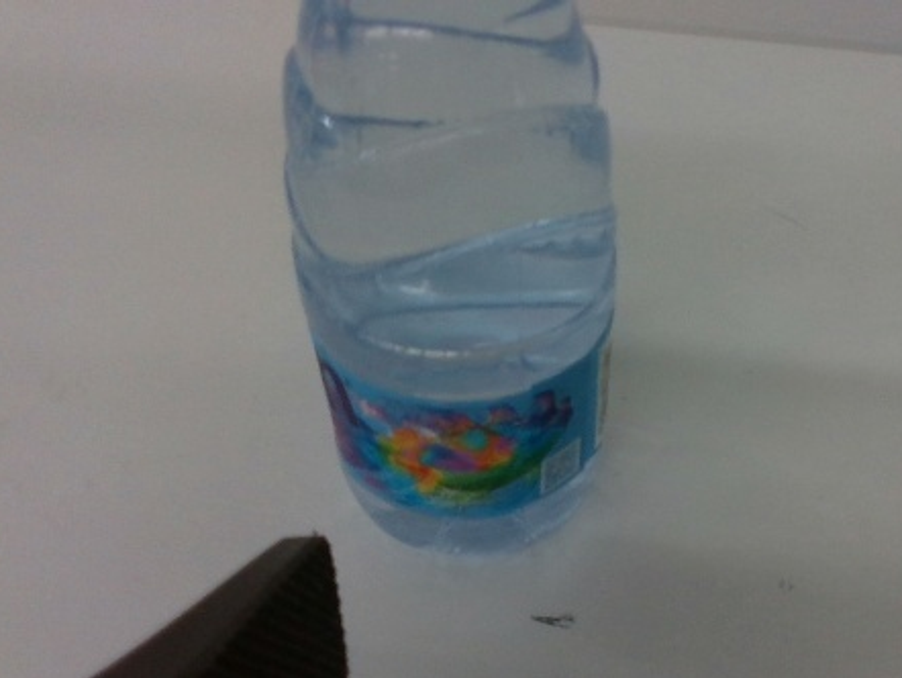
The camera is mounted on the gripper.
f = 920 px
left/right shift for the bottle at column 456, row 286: 3.2 cm left
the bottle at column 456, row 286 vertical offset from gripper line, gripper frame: 2.7 cm up
